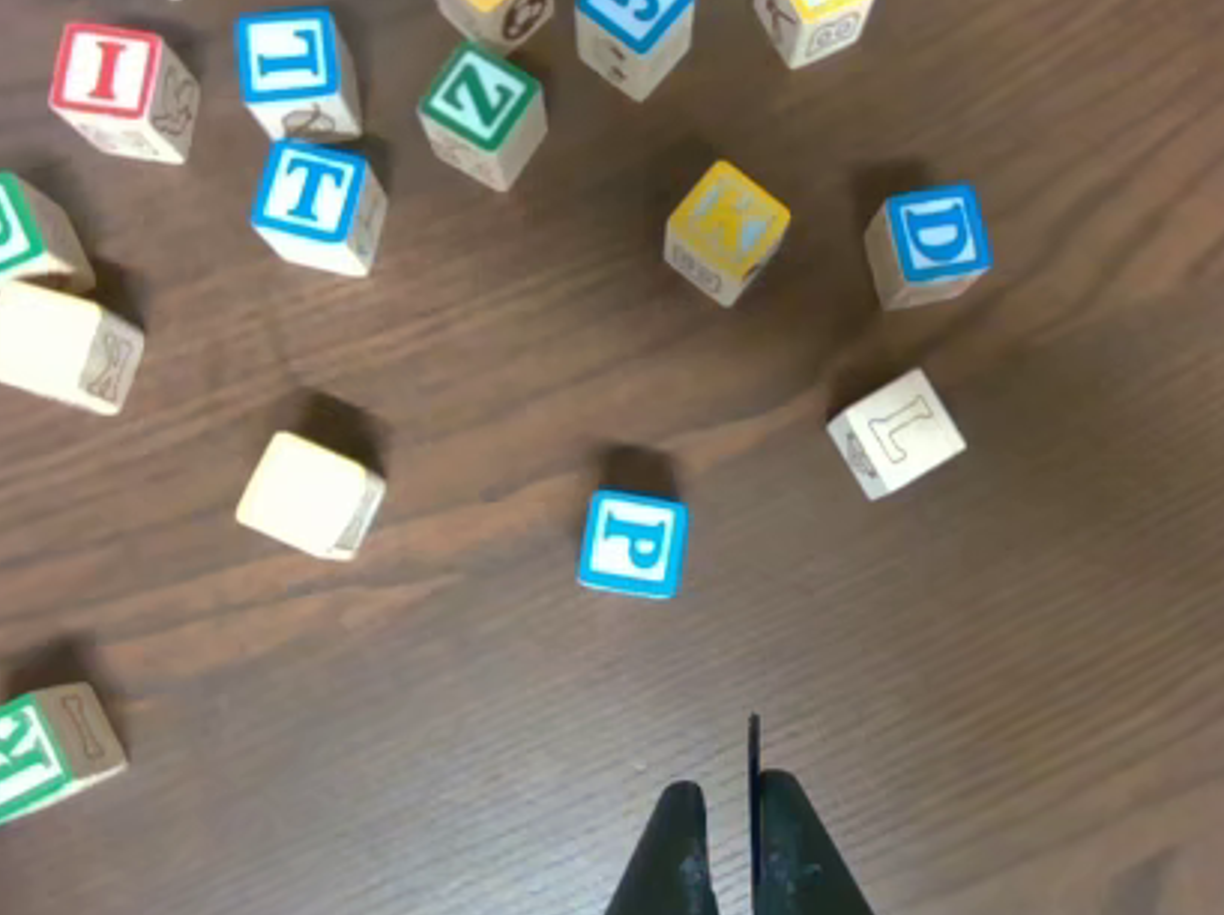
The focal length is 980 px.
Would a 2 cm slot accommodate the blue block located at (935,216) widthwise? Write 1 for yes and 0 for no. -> 0
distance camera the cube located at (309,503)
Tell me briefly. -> Estimated at 29.6 cm.
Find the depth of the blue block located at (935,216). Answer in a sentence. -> It's about 32.5 cm away.
